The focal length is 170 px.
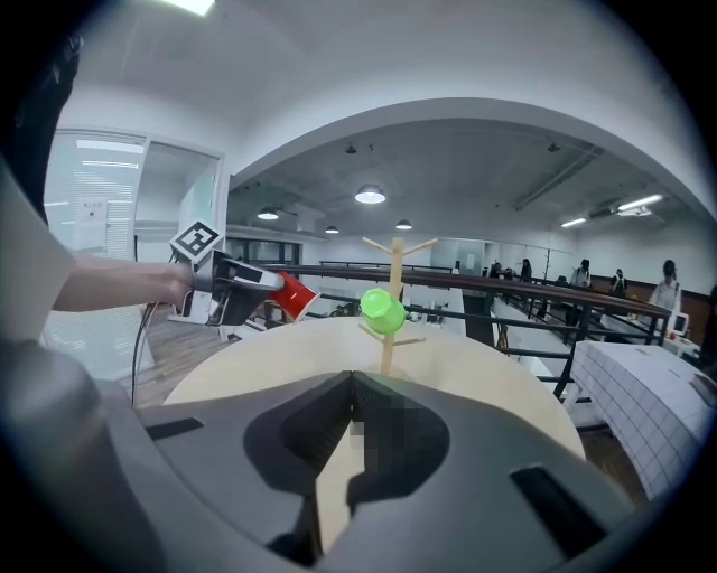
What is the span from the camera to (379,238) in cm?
639.8

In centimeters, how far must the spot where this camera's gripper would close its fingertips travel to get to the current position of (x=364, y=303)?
14.7

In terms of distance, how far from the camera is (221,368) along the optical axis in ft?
1.218

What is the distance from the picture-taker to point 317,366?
44.4 cm

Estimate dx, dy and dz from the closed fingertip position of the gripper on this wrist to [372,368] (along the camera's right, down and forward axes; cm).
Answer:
(5.9, 16.8, 33.3)

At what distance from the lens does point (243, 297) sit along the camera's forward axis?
0.257 metres

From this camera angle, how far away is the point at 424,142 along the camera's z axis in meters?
2.451

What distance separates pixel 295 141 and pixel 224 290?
1.659m

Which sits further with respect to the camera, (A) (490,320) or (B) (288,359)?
(A) (490,320)

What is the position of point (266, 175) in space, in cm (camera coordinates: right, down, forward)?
(-225.7, -293.5, 360.0)

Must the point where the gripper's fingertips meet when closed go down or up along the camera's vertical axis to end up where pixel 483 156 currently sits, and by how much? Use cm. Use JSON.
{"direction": "up", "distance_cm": 275.0}

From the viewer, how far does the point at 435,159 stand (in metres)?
2.891

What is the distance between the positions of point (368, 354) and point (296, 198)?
555.2 cm

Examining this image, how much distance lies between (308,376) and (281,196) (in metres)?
5.466

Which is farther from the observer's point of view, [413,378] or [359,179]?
[359,179]

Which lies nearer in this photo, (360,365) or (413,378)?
(413,378)

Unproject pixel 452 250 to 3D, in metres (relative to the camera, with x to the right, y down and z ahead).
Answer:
(3.581, -1.411, 5.590)

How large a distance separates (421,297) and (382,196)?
16.417 feet

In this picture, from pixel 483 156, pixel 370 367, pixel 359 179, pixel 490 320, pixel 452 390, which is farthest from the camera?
pixel 359 179

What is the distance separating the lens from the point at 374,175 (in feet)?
12.365

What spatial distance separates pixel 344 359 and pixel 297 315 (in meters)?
0.289

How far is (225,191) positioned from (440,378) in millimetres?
2556

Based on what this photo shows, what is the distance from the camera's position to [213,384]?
30.8cm

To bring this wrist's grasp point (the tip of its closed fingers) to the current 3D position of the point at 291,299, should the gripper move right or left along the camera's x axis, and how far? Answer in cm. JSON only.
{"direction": "left", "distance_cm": 9.4}

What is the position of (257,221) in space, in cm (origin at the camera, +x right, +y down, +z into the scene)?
(-273.5, -192.4, 423.7)

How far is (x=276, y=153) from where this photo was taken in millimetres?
1334

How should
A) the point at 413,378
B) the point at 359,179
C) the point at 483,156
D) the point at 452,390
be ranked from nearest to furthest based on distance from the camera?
the point at 452,390 → the point at 413,378 → the point at 483,156 → the point at 359,179
